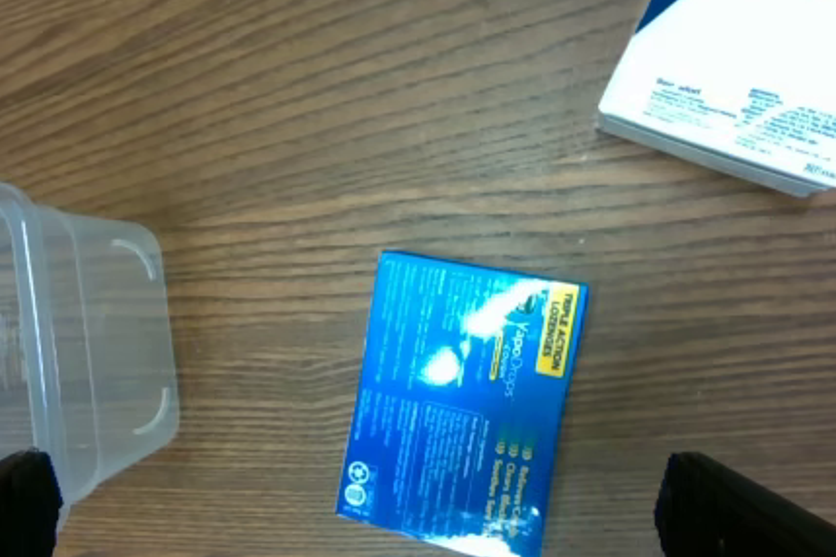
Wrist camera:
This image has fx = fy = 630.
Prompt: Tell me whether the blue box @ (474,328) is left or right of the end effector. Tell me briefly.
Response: Confirmed: right.

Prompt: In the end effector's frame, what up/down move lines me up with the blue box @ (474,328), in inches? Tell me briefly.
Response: Move 2.2 inches down.

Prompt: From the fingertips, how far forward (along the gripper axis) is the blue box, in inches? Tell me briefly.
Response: About 5.4 inches.

